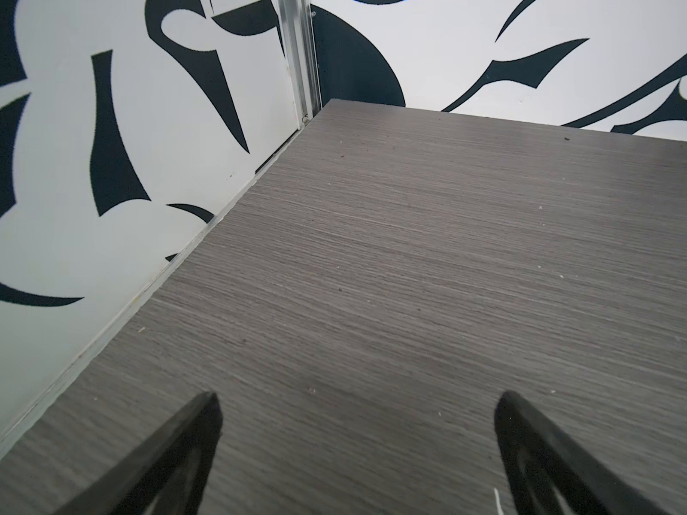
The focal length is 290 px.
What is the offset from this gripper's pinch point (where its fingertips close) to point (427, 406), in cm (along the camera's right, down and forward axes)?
(4.4, 2.9, 6.4)

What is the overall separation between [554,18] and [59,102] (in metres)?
0.47

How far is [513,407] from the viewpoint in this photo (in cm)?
8.7

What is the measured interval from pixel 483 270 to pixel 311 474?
0.17 metres

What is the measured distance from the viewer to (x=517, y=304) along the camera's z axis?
0.637 ft

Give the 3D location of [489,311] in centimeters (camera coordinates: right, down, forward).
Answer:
(9.9, 3.4, 19.3)

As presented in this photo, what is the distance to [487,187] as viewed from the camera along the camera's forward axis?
0.28m

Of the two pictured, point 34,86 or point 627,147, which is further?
point 627,147

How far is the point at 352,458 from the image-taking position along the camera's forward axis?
0.488ft

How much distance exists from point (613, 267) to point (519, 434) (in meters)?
0.20

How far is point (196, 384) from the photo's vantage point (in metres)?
0.18

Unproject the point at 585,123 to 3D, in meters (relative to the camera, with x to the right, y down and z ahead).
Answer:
(0.314, -0.163, 0.356)

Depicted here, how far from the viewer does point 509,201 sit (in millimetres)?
260

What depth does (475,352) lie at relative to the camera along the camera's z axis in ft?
0.58

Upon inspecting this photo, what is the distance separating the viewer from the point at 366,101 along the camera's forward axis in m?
0.44

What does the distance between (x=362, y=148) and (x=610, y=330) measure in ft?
0.89

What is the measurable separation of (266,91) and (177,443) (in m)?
0.41

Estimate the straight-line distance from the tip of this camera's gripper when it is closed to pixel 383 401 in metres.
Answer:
0.08

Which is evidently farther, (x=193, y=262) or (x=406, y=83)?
(x=406, y=83)

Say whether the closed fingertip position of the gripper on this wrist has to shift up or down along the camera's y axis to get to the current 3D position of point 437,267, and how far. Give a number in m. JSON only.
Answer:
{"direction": "up", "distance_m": 0.041}

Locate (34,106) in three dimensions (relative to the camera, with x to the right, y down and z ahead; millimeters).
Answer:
(-204, -94, 195)

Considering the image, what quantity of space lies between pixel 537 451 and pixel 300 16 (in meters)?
0.48

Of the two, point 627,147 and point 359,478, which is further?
point 627,147

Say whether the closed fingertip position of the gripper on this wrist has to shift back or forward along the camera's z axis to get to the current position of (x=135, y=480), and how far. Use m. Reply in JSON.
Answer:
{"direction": "back", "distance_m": 0.031}

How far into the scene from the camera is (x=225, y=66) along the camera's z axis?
12.76 inches

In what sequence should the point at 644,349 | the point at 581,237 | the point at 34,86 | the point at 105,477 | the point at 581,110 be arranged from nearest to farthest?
the point at 105,477 < the point at 644,349 < the point at 34,86 < the point at 581,237 < the point at 581,110

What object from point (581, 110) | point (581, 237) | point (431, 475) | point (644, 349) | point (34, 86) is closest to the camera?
point (431, 475)
